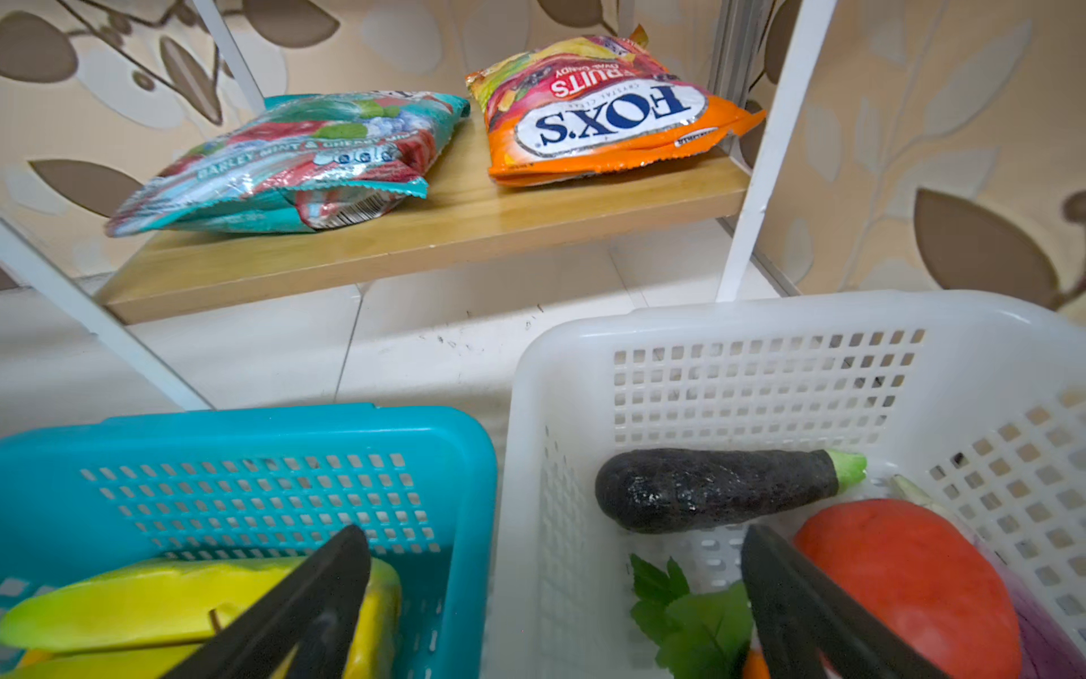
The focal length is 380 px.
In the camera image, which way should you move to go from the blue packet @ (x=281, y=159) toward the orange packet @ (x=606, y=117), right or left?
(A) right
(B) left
A
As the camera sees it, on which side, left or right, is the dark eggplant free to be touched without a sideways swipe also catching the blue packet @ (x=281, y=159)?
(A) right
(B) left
A
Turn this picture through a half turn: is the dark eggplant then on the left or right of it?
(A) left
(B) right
A
